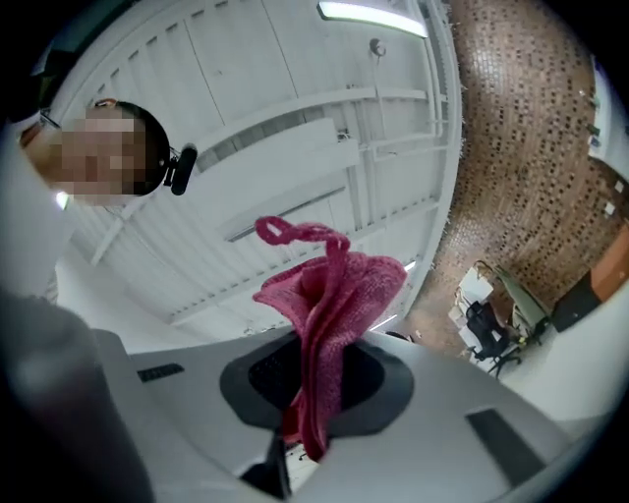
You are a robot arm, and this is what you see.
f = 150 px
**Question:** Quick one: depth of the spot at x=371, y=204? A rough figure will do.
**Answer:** Approximately 213 cm.

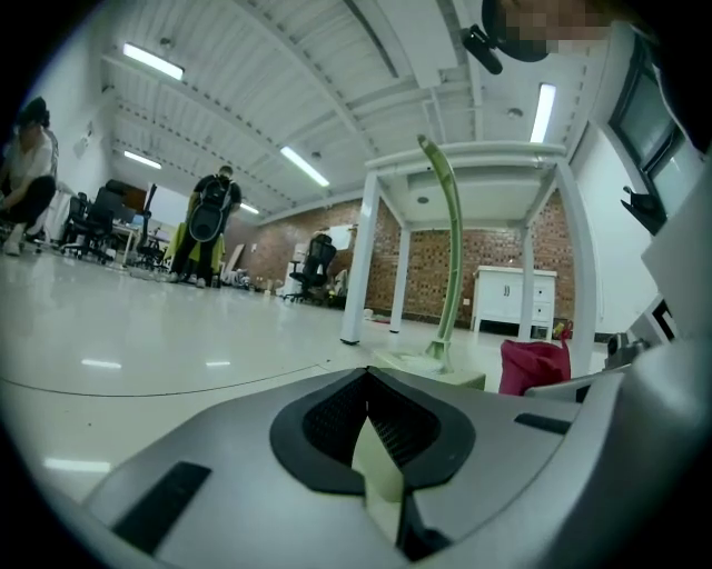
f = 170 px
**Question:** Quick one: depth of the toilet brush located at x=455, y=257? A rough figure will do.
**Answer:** Approximately 19 cm.

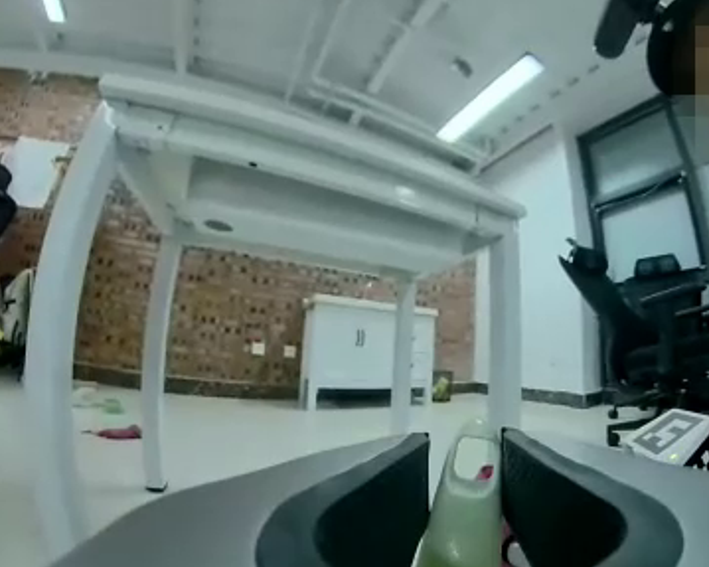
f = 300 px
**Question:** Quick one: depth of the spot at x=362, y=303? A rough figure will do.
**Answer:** Approximately 225 cm.

